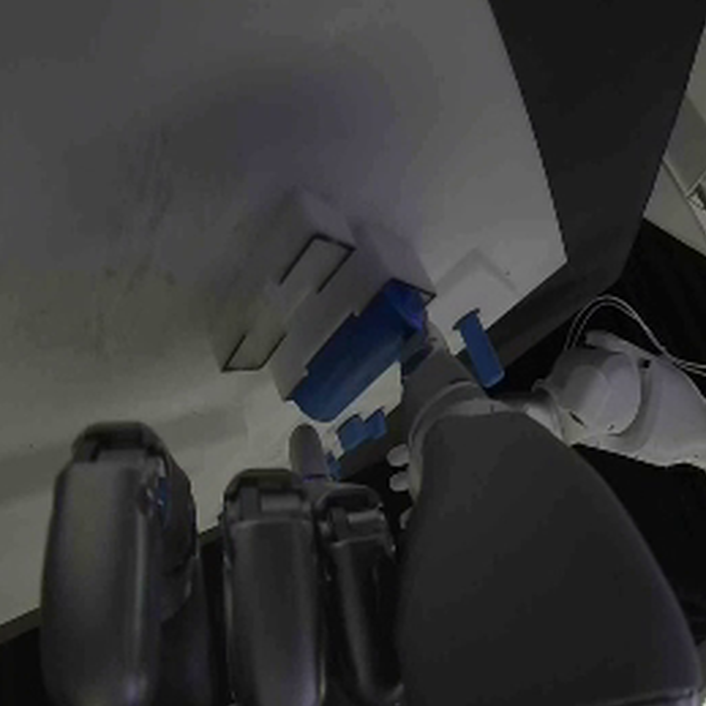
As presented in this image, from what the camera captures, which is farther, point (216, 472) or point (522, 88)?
point (216, 472)

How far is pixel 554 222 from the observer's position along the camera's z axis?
21.2 cm

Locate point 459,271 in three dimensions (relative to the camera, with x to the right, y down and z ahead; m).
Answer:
(0.055, -0.036, 0.191)

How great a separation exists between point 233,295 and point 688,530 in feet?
4.78

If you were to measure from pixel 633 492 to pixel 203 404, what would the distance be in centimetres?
133.1

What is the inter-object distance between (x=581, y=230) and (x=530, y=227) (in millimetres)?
93

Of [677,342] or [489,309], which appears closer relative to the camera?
[489,309]

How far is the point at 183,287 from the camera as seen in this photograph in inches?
4.07

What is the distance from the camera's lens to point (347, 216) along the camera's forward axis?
4.71 inches

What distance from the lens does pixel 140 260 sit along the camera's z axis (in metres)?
0.09

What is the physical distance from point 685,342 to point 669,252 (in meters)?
0.29

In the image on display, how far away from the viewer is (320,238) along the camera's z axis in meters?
0.10

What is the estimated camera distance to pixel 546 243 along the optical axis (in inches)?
9.32

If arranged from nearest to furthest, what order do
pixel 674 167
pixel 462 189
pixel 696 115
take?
pixel 462 189, pixel 696 115, pixel 674 167

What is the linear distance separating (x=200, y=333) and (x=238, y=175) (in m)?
0.05

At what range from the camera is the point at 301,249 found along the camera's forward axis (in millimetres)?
101

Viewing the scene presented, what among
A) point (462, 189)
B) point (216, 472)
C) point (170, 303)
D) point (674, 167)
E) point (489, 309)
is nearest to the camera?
point (170, 303)

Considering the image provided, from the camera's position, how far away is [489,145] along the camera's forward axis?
0.13 m

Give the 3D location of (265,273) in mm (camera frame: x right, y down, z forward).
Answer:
(-26, -19, 108)

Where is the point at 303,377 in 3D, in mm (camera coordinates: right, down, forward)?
(-20, 8, 152)

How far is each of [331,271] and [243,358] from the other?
40mm

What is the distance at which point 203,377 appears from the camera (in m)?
0.15

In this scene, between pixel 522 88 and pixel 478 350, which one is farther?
pixel 478 350
